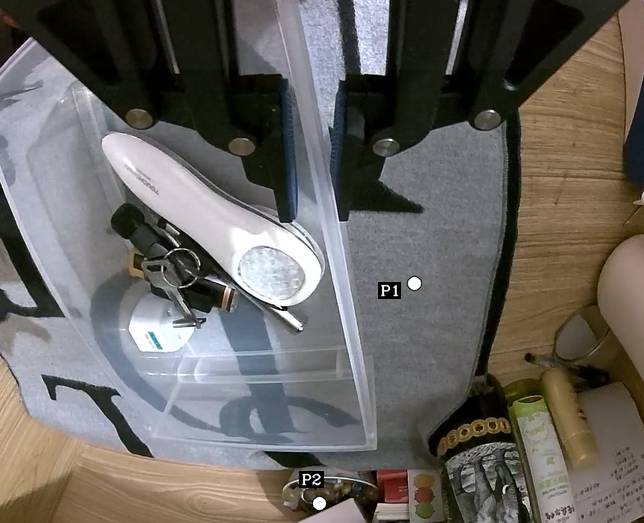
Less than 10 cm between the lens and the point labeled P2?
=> No
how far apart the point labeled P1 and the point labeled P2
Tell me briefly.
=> 26.2 cm
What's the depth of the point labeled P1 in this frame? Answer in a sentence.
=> It's roughly 20.8 cm from the lens.
